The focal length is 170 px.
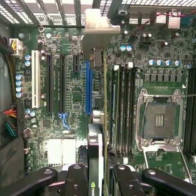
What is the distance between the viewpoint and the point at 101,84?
0.895 ft

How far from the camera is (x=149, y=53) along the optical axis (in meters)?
0.28

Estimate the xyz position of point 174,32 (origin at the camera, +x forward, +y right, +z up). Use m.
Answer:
(0.274, 0.118, 0.102)

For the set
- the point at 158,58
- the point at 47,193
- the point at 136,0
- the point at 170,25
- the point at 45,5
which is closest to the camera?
the point at 47,193

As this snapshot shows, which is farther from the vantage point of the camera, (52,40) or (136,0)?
(52,40)

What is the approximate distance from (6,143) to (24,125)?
0.06 meters

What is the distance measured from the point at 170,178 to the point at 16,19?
0.826 ft

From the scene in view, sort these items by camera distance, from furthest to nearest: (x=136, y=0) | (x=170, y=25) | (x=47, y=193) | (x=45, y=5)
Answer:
(x=170, y=25) > (x=136, y=0) > (x=45, y=5) > (x=47, y=193)

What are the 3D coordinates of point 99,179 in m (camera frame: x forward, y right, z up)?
(0.132, 0.001, -0.063)

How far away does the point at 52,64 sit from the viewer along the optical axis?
0.26 m

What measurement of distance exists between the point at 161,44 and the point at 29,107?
23.0cm

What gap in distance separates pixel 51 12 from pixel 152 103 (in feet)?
0.65

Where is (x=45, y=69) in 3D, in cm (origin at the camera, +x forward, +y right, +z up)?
(26.4, -8.1, 4.5)

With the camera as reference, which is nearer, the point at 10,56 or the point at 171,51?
the point at 10,56

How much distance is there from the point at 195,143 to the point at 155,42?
181 millimetres

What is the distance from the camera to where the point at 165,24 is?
250 mm

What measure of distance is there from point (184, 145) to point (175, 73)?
0.393 feet

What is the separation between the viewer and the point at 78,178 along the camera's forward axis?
0.09 metres

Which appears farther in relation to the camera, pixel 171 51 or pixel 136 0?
pixel 171 51

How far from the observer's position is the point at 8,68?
0.829 ft

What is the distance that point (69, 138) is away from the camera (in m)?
0.28

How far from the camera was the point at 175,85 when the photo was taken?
0.932ft

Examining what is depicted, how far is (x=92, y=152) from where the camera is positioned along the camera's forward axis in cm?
13.3
